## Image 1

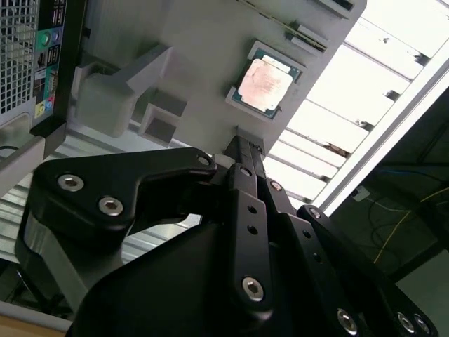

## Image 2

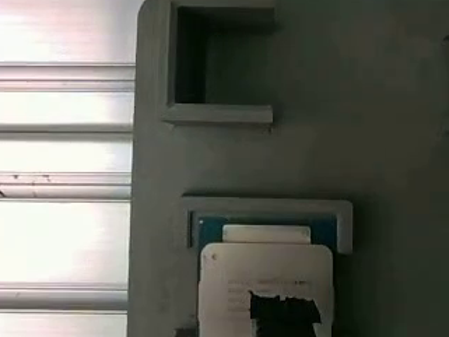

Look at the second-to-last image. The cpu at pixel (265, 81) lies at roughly 10.5 inches from the camera.
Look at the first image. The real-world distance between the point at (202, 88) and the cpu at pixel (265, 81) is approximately 2.6 inches.
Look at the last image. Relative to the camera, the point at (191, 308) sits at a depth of 7.6 inches.
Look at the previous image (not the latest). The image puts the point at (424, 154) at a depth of 45.9 inches.
